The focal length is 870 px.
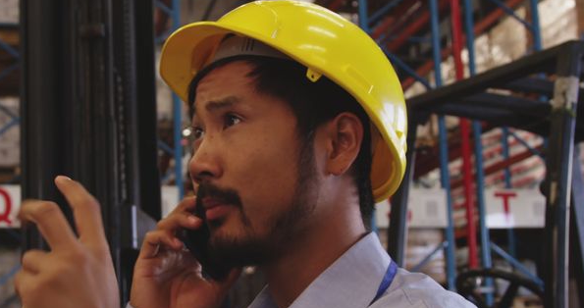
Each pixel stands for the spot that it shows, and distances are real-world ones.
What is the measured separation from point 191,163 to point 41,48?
136 centimetres

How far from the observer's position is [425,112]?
413 cm

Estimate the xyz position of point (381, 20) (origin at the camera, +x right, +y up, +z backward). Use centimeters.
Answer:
(116, 175, -1152)

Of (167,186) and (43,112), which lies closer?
(43,112)

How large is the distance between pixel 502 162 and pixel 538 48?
1513 mm

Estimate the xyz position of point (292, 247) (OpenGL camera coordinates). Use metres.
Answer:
(0.00, -0.16, -1.46)

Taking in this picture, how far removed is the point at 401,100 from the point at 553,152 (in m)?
1.77

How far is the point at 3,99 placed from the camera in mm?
9524

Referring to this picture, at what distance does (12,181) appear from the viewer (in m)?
9.08

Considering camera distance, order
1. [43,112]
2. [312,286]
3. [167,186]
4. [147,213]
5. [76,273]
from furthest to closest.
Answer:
[167,186], [147,213], [43,112], [312,286], [76,273]

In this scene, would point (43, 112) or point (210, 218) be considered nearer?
point (210, 218)

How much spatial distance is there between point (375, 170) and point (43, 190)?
3.82ft

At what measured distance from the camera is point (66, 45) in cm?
265

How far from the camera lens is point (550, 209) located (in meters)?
3.09

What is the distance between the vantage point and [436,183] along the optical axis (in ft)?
35.2

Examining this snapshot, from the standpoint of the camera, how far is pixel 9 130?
28.8 ft

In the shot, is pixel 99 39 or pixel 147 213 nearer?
pixel 99 39

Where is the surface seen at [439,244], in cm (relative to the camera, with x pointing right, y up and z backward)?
(145, -90, -866)

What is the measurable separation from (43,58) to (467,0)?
731cm

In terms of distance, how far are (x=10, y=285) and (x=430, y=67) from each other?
20.7ft

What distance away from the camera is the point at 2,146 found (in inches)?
340

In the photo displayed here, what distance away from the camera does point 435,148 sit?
10289 millimetres

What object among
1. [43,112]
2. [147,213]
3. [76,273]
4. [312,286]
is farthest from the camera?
[147,213]
